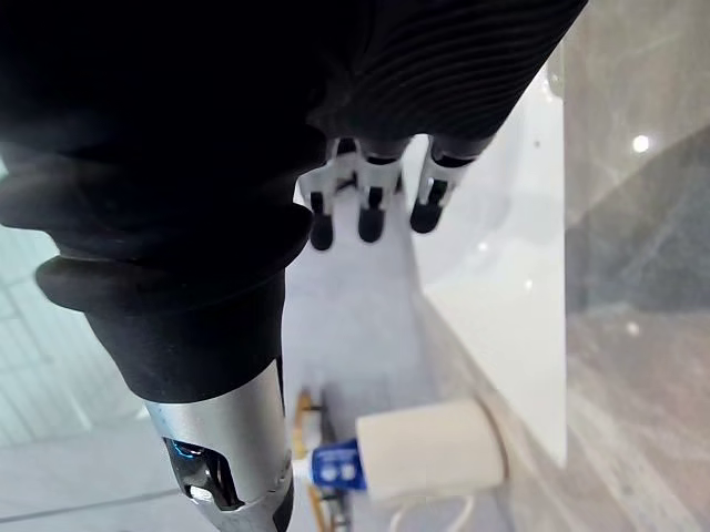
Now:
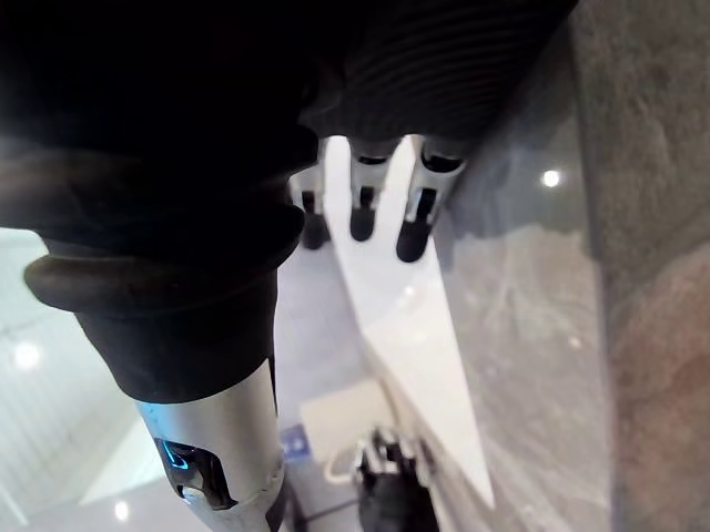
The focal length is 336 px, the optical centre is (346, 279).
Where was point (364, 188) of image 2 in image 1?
on the gripper
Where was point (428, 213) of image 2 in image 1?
on the gripper
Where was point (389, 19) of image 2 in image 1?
on the gripper
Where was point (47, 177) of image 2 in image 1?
on the gripper
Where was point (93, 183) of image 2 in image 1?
on the gripper
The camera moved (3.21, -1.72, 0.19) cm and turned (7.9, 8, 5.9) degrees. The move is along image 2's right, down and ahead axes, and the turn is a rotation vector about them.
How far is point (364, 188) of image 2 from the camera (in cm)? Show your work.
Match in image 1: it moves with the camera, so can't triangulate
Depth by eye: about 15.3 cm
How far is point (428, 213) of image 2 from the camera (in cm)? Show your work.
Match in image 1: it moves with the camera, so can't triangulate
Depth by eye: about 15.4 cm
